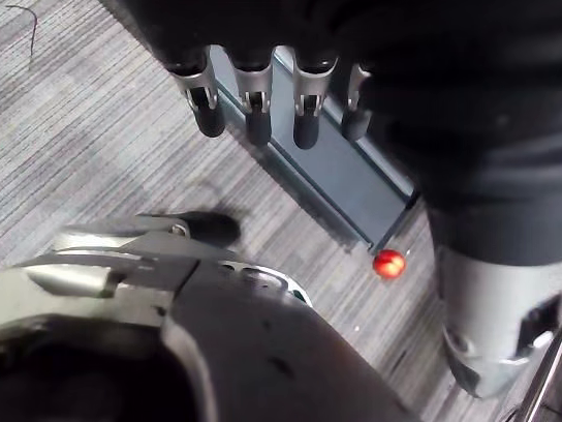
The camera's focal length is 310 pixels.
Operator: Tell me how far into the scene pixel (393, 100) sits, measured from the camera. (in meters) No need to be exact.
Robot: Approximately 0.07m
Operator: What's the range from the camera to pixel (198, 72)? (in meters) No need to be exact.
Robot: Approximately 0.12m
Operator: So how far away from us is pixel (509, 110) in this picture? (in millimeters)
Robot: Approximately 52mm
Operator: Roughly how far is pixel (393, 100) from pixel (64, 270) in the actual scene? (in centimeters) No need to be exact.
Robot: Approximately 12cm
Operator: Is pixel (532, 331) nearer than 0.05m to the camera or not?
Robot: No
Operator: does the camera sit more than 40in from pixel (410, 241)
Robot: No
